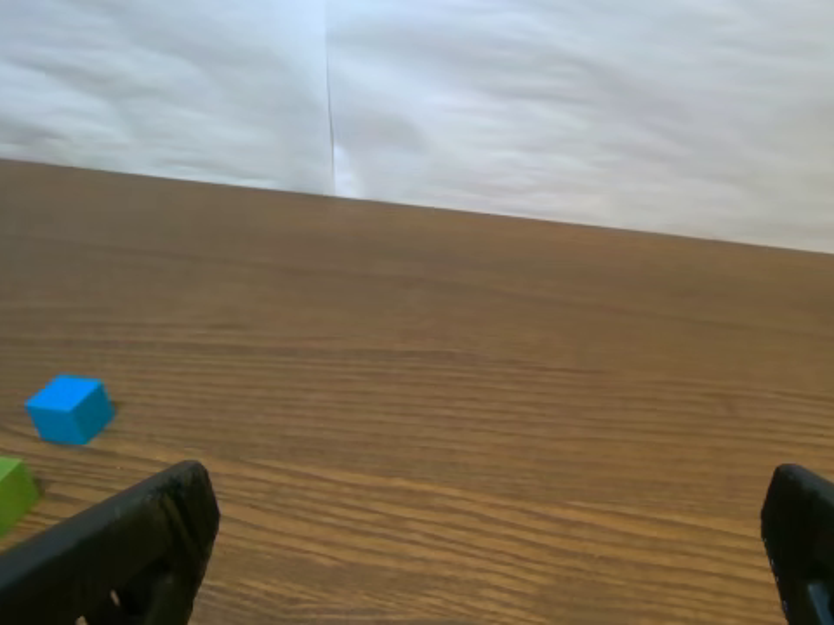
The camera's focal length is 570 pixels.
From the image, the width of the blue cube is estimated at 4.2 centimeters.
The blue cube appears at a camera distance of 30.5 centimeters.
